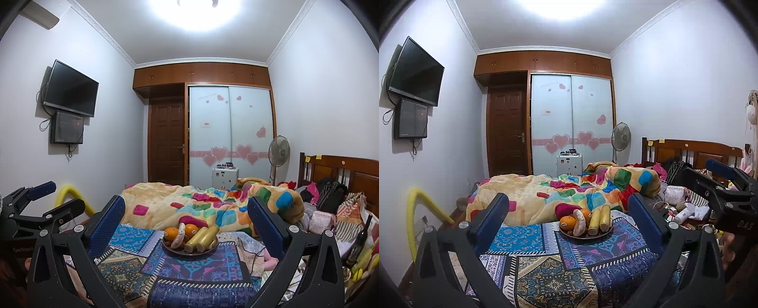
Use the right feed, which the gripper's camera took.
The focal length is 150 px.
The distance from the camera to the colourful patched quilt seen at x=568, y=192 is 96 cm.
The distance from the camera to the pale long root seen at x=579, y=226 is 42 cm.
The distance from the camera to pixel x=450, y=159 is 136 cm.
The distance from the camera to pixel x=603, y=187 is 108 cm.
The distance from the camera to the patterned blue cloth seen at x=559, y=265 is 30 cm.
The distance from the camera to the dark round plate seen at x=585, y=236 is 42 cm.
